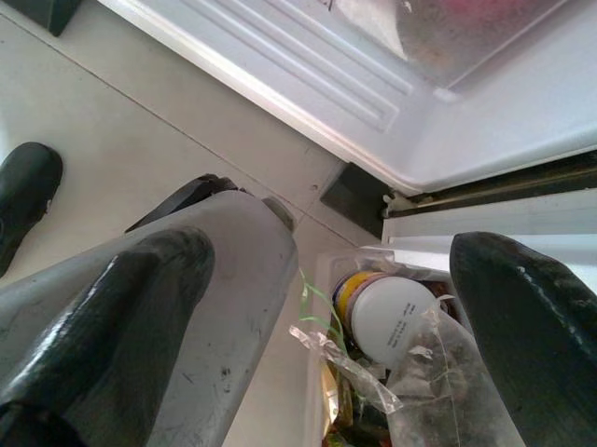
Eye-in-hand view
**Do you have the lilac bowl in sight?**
no

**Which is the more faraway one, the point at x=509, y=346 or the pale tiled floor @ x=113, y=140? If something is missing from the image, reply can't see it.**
pale tiled floor @ x=113, y=140

